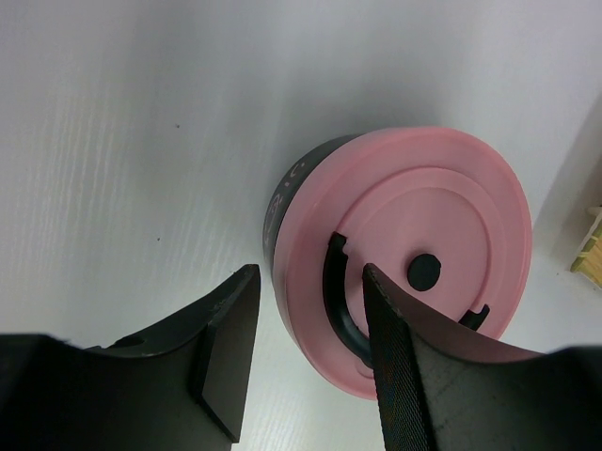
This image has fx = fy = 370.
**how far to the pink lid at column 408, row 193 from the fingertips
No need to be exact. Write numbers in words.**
five centimetres

